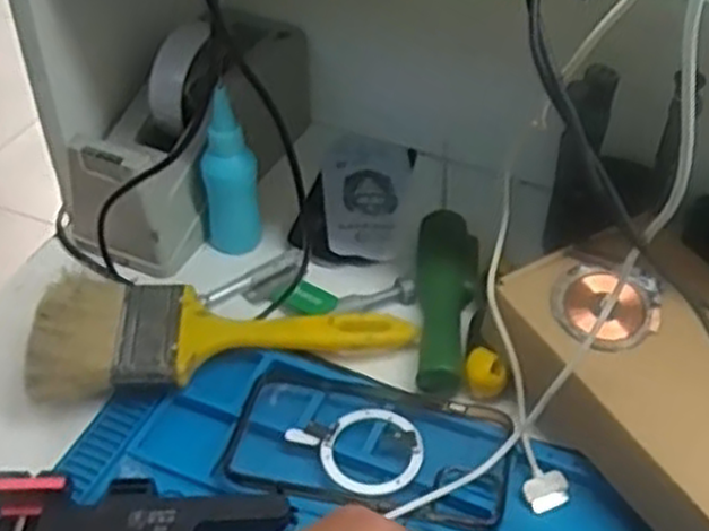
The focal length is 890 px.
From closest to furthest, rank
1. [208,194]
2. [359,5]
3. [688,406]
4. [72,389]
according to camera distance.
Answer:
[688,406], [72,389], [208,194], [359,5]

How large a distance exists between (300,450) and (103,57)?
0.294 m

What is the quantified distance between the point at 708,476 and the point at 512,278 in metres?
0.148

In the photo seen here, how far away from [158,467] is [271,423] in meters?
0.065

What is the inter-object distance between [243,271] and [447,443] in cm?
18.8

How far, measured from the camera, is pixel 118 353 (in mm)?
518

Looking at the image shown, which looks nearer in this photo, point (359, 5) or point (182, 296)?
point (182, 296)

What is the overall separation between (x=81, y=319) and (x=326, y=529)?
0.259 m

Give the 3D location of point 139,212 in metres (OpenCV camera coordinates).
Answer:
(-0.133, -0.033, 0.562)

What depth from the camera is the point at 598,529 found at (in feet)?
1.542

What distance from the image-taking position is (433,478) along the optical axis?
477 millimetres

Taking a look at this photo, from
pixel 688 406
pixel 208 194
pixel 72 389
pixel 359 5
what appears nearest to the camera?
pixel 688 406

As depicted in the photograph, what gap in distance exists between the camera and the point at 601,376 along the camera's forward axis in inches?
18.11

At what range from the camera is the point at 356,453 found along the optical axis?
0.491m

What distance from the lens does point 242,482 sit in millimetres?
474

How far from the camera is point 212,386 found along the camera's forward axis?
52.9 centimetres

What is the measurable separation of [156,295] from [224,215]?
0.295 ft

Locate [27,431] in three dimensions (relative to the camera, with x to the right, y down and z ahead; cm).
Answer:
(-18.8, 9.5, 52.7)

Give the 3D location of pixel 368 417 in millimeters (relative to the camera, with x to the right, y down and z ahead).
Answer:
(8, 86, 506)

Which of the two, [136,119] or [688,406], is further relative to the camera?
[136,119]

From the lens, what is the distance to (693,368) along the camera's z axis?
470mm

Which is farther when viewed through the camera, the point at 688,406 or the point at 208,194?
the point at 208,194

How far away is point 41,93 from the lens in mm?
560
